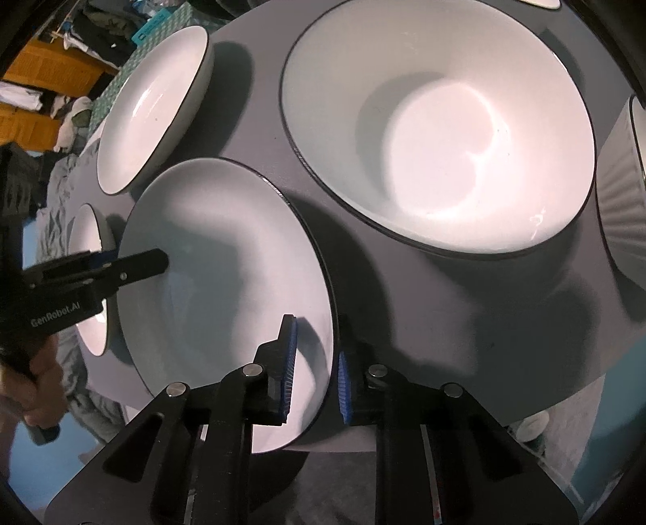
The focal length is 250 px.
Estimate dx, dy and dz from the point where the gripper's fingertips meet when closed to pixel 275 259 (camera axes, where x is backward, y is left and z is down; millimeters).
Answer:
(-1, 20, -38)

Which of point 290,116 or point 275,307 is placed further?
point 275,307

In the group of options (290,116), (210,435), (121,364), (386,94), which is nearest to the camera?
(210,435)

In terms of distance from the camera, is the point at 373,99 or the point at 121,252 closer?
the point at 373,99

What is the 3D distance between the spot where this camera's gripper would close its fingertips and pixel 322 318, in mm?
22

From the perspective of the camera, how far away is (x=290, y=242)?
119 millimetres

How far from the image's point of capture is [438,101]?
3.82 inches

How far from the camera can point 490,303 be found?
9.8cm

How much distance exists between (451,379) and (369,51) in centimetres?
17.1

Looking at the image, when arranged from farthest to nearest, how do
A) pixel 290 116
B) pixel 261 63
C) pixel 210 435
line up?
pixel 261 63
pixel 290 116
pixel 210 435

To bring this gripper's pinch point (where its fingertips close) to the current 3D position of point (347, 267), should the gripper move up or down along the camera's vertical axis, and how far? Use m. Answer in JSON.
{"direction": "up", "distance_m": 0.034}

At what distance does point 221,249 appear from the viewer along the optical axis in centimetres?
14.7

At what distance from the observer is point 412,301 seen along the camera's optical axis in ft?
0.37

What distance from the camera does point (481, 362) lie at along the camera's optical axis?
99mm

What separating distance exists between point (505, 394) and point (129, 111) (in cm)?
39.9

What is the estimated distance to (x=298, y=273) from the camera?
0.12 metres

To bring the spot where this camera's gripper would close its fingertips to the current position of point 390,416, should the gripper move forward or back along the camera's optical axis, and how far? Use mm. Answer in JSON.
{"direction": "back", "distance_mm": 69}

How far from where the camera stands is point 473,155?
96 millimetres

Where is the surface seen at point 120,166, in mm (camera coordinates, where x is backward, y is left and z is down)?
(-175, 184, -93)

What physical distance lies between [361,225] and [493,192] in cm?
7.0

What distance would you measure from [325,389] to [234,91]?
20.4 centimetres

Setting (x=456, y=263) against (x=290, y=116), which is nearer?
(x=290, y=116)

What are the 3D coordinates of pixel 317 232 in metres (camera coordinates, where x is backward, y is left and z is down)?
(-0.130, -0.003, -0.016)

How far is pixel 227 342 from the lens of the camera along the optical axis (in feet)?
0.48

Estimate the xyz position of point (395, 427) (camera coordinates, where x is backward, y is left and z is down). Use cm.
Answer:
(-5.5, -2.3, 4.5)

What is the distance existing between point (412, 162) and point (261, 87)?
11.7 centimetres
